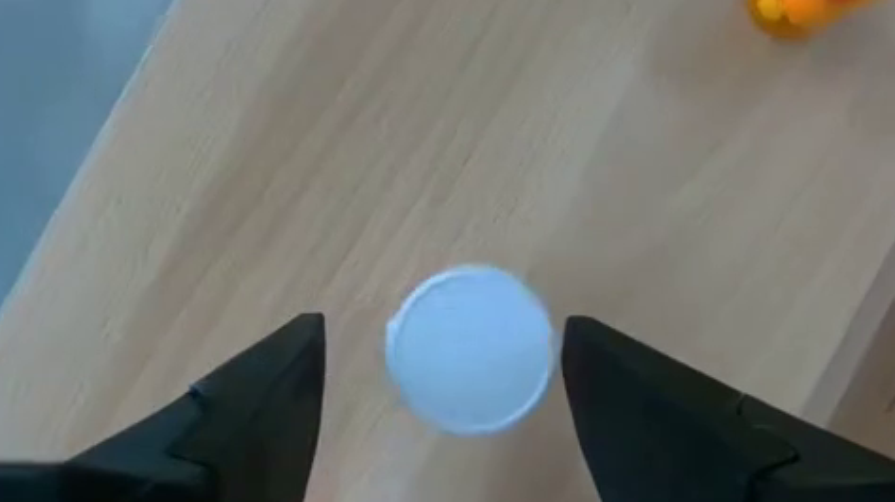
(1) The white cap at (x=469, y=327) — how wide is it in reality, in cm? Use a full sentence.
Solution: A grasp on the white cap at (x=469, y=327) requires a jaw opening of about 2.7 cm.
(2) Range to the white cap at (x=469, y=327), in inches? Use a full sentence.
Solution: The white cap at (x=469, y=327) is at a depth of 3.8 in.
